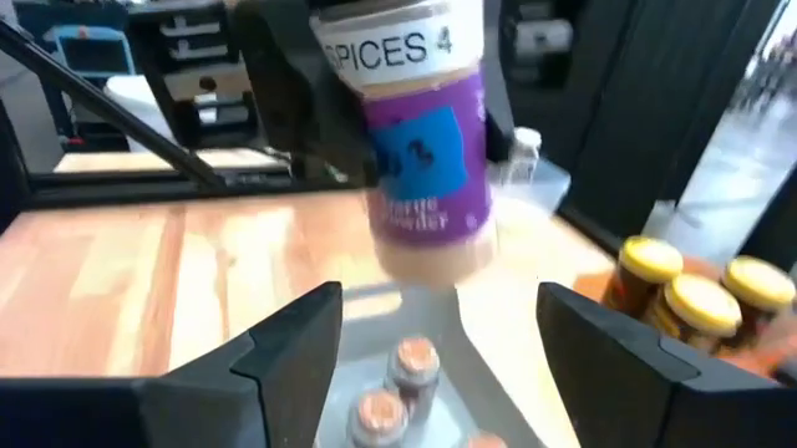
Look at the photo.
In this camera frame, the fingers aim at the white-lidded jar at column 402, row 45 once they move up.
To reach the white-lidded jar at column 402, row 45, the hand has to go left.
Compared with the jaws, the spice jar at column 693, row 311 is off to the right.
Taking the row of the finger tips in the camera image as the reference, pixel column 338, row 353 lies below it.
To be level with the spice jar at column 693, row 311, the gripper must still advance 163 millimeters.
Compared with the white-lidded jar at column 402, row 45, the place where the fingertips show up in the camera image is lower.
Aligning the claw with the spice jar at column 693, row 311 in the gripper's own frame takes 209 millimeters right and 110 millimeters down.
